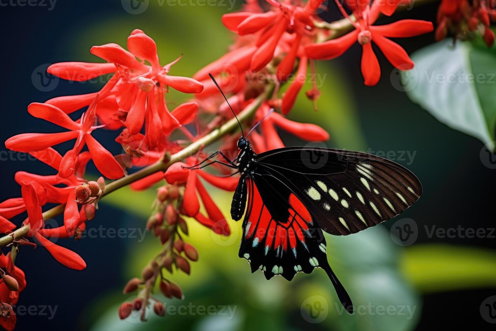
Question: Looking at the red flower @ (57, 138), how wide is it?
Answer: 0.031 m

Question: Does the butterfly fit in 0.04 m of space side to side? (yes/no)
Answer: no

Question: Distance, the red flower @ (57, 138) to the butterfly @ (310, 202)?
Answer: 0.079 m

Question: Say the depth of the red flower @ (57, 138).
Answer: 0.171 m

